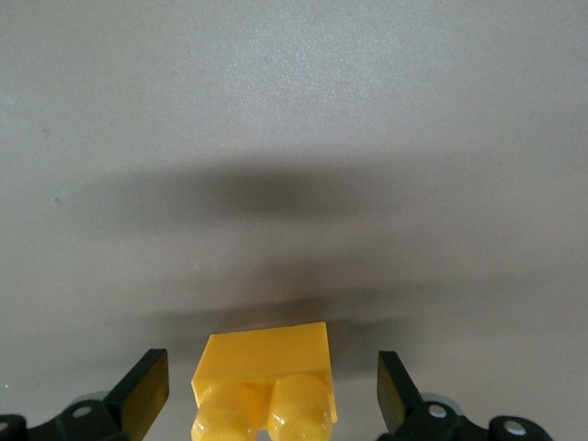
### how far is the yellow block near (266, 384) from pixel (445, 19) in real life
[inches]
6.9 in

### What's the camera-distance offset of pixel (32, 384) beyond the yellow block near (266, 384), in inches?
1.7 in

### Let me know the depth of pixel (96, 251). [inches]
7.0 in

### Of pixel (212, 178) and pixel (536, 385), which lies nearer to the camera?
pixel (212, 178)

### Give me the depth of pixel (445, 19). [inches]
5.9 in

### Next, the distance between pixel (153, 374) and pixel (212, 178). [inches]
3.4 in

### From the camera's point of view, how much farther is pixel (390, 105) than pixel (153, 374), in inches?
0.9 in

